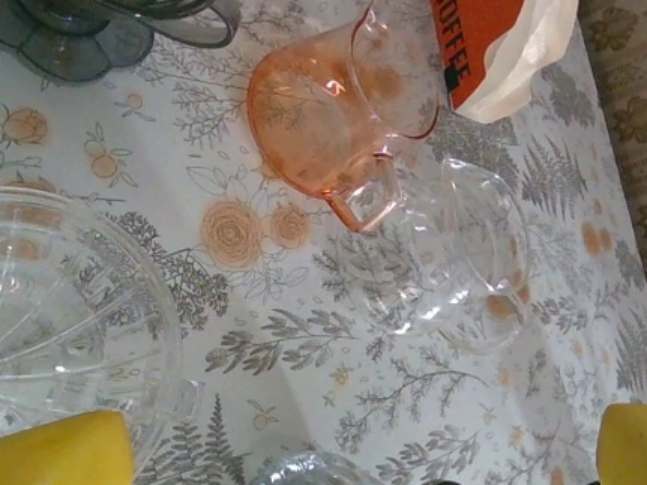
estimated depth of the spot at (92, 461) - 3 inches
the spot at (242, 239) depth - 13 inches
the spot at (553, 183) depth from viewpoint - 24 inches
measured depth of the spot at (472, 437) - 17 inches
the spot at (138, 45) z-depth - 12 inches
